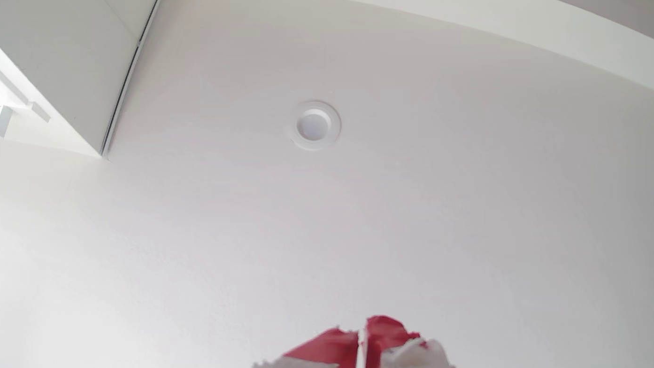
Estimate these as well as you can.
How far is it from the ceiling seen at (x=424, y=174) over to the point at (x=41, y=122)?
About 58.3 centimeters.
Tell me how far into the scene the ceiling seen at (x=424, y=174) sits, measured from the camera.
About 86.9 centimeters.
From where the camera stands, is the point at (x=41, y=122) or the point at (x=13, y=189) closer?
The point at (x=41, y=122).
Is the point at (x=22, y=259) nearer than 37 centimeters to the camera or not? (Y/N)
N.
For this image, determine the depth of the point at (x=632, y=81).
About 91.5 centimeters.
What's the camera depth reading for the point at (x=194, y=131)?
About 89.9 centimeters.
